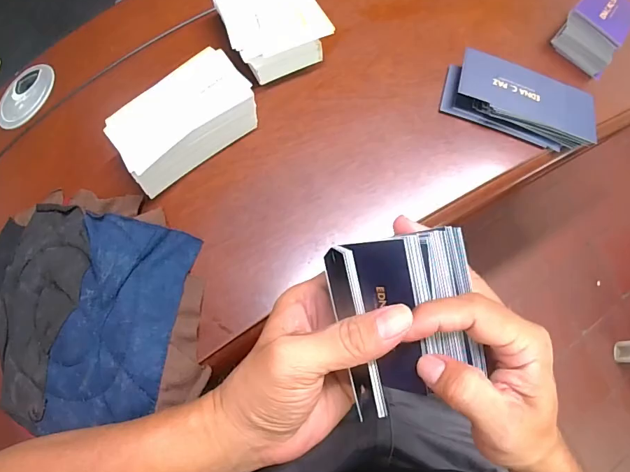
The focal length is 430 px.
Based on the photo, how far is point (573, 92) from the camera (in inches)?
11.55

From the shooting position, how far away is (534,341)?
197mm

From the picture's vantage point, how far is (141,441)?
202mm

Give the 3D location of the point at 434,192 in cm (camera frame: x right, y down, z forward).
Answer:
(8.1, -3.1, 28.9)

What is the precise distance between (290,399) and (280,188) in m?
0.148

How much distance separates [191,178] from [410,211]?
0.500 feet

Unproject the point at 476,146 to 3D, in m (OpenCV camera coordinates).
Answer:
(0.116, -0.070, 0.299)

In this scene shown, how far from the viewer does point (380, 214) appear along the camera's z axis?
0.285m

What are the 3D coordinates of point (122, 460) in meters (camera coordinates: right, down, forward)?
(-0.112, 0.113, 0.195)

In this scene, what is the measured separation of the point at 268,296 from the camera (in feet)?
0.880

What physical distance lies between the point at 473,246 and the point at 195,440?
1.006 metres

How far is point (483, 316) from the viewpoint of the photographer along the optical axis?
196 mm

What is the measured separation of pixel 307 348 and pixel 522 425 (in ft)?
0.378

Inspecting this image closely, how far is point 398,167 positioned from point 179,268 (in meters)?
0.160

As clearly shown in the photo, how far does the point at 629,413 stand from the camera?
0.929 meters

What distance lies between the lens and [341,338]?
0.625 ft

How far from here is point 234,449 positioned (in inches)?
8.15
